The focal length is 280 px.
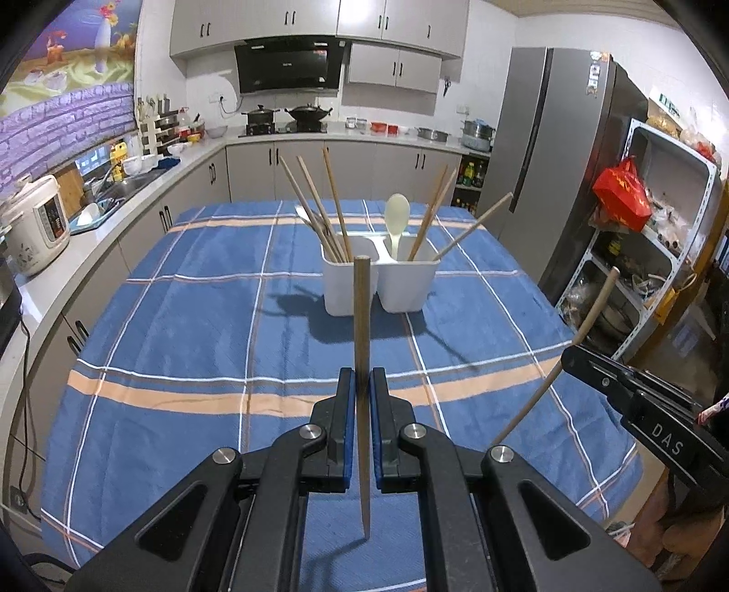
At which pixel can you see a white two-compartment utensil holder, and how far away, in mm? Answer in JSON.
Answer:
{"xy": [378, 287], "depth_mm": 380}

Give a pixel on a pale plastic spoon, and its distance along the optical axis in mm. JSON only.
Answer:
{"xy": [395, 219], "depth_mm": 378}

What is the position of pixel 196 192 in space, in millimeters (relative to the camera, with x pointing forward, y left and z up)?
(1325, 967, 643)

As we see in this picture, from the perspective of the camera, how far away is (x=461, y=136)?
8.029 feet

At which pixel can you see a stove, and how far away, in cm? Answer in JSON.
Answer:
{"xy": [283, 125], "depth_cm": 203.9}

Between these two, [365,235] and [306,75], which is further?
[306,75]

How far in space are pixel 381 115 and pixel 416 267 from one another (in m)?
2.570

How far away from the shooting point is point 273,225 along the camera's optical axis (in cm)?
57.9

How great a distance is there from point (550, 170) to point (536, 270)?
24.37 inches

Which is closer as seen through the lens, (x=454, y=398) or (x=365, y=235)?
(x=454, y=398)

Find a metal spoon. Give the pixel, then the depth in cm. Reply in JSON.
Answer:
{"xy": [304, 215], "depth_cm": 35.7}

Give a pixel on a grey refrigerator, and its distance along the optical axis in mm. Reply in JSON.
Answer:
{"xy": [561, 150], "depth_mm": 1090}

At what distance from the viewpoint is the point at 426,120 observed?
230.8 cm

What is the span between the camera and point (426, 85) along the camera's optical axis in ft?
6.110

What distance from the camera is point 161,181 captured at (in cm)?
94.6

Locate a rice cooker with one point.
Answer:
(34, 223)

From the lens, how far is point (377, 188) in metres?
2.231

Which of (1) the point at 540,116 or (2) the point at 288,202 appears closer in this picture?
(2) the point at 288,202

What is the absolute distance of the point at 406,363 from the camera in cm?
34.1

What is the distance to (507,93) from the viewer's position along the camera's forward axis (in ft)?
4.455

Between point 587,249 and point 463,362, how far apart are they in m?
1.613

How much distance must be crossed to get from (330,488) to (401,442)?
0.082ft

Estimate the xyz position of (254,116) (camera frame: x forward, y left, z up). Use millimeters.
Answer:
(1805, 896, 1539)
